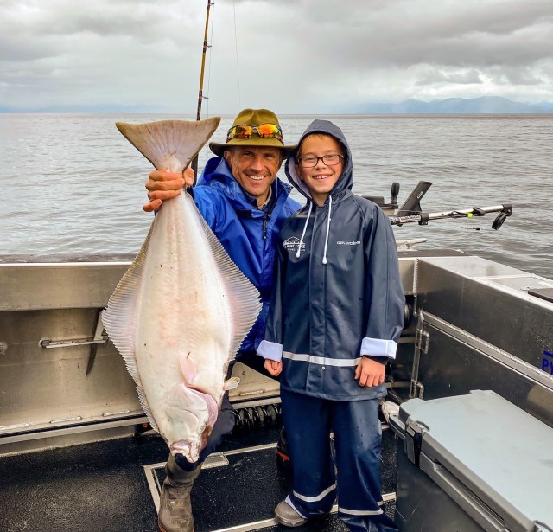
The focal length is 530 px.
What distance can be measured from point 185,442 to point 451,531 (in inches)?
39.3

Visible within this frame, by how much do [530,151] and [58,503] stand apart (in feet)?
126

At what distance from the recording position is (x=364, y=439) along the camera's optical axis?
234 cm

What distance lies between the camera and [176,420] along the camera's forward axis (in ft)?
6.12

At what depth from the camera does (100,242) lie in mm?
12695

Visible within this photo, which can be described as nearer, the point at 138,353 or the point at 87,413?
the point at 138,353

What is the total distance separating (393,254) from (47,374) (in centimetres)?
219

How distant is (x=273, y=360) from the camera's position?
95.6 inches

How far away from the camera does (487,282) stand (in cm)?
278

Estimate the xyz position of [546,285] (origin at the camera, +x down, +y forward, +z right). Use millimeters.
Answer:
(102, 2816, 1448)

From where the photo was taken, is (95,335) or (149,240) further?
(95,335)

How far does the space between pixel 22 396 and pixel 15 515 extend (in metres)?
0.70

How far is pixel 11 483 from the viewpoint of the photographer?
2.89 metres

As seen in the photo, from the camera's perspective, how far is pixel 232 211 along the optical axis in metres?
2.52

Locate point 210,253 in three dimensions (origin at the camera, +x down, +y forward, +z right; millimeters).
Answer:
(-51, 2055, -259)

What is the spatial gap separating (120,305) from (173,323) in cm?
27

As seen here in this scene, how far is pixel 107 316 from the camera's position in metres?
2.06

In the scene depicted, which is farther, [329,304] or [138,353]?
[329,304]

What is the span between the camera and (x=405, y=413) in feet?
6.88

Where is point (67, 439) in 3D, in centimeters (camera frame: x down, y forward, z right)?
(107, 324, -129)

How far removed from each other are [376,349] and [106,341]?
5.77 ft

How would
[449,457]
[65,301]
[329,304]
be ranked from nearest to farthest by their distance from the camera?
[449,457] < [329,304] < [65,301]

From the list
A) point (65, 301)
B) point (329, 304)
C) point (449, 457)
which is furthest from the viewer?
point (65, 301)
